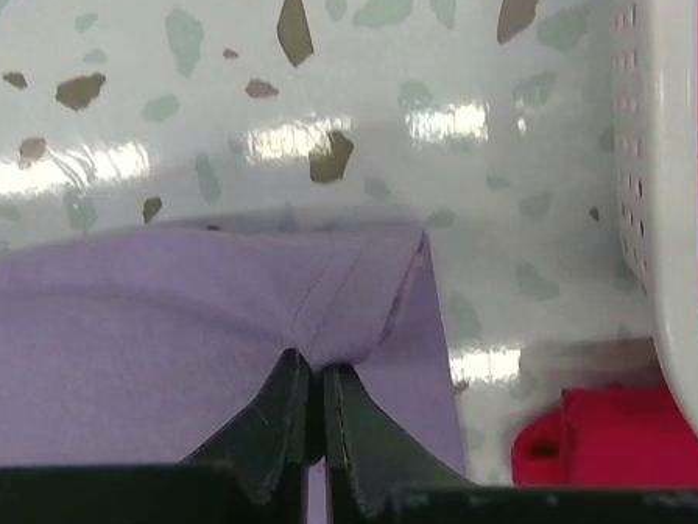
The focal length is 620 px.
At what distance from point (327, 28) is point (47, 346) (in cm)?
14.9

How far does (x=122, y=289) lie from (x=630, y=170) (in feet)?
0.547

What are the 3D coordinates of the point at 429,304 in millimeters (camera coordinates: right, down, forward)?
(28, 15, 218)

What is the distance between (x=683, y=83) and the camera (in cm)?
12.6

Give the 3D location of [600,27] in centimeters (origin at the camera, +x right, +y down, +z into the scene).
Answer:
(8.2, -7.7, 20.7)

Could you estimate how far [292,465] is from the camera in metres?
0.080

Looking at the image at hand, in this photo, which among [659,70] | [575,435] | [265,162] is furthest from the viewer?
[265,162]

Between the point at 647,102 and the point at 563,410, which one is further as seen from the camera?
the point at 563,410

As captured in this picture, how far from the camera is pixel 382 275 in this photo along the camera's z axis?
19.0 cm

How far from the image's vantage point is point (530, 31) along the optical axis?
0.682ft

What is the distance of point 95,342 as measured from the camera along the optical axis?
211 mm

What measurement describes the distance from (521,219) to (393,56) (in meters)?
0.071

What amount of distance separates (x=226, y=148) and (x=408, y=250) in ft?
0.243

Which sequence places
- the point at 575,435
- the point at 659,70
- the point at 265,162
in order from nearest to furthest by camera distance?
1. the point at 659,70
2. the point at 575,435
3. the point at 265,162

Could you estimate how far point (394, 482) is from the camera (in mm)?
72

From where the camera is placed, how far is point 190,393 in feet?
0.680

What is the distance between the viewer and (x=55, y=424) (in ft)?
0.711

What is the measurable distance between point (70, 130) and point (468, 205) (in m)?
0.144

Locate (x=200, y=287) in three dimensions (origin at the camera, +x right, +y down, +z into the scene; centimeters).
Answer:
(-5.0, 0.9, 20.3)

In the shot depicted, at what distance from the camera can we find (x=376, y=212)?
219 mm

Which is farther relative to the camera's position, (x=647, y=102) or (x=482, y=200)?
(x=482, y=200)

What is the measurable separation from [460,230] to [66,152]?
0.144 meters

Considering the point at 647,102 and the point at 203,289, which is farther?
the point at 203,289
